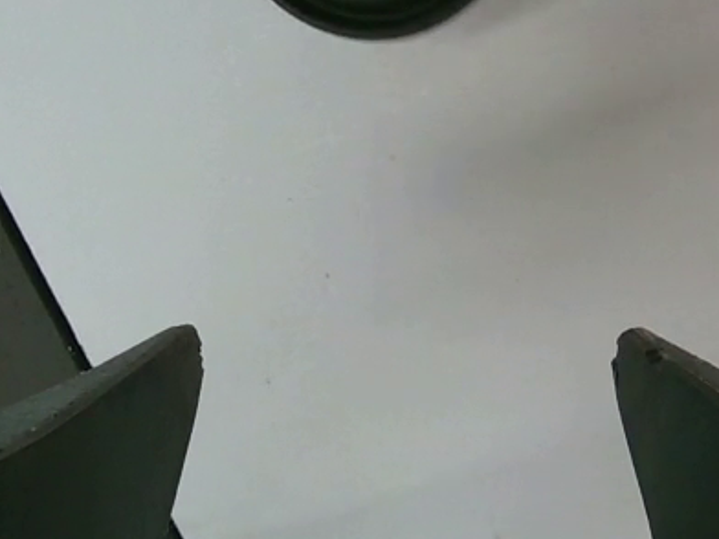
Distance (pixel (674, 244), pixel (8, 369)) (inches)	13.2
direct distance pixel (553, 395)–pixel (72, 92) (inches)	10.4
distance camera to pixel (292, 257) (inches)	13.5
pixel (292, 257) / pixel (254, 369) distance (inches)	2.5
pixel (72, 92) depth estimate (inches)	13.3
